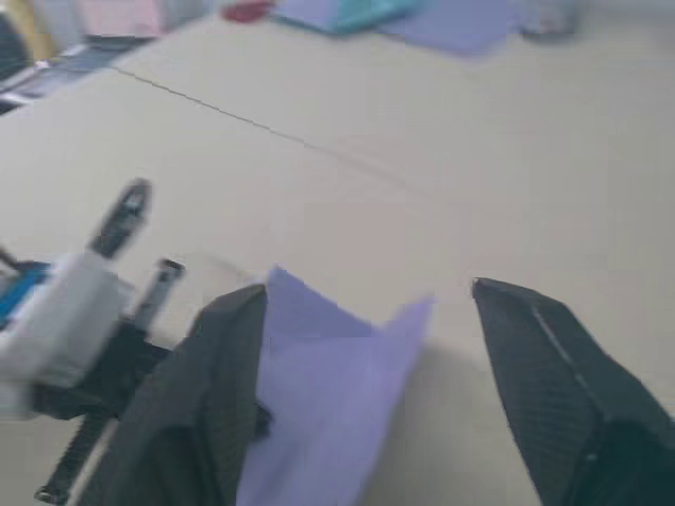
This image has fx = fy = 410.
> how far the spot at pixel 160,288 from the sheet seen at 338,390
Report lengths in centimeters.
Close to 10.6 cm.
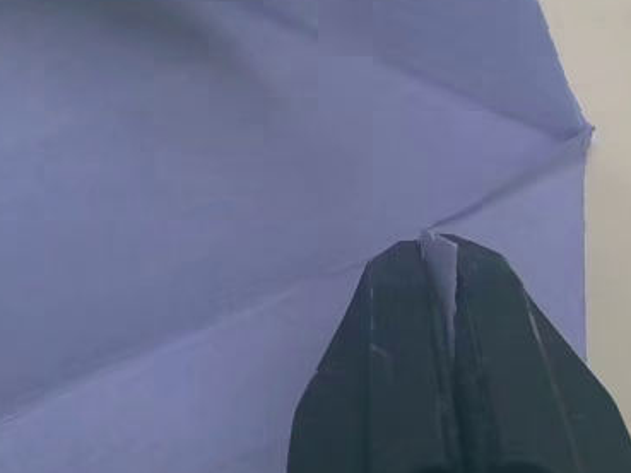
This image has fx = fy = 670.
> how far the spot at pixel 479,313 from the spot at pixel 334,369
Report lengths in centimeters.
Close to 1.6 cm.
